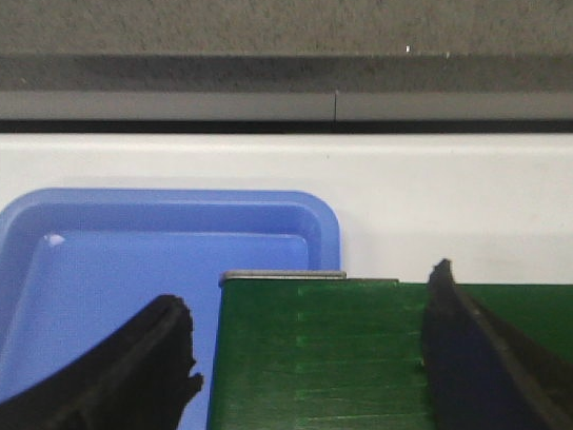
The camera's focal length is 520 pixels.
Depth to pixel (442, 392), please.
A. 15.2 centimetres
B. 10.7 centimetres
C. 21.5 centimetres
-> B. 10.7 centimetres
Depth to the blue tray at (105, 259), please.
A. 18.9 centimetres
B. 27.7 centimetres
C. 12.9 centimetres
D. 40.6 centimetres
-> D. 40.6 centimetres
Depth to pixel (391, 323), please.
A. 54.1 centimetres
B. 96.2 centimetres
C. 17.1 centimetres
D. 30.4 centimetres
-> D. 30.4 centimetres
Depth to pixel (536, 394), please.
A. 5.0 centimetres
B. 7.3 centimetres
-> B. 7.3 centimetres
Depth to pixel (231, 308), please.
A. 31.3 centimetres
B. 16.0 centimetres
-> A. 31.3 centimetres
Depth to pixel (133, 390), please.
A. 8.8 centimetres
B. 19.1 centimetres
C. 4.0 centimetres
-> A. 8.8 centimetres
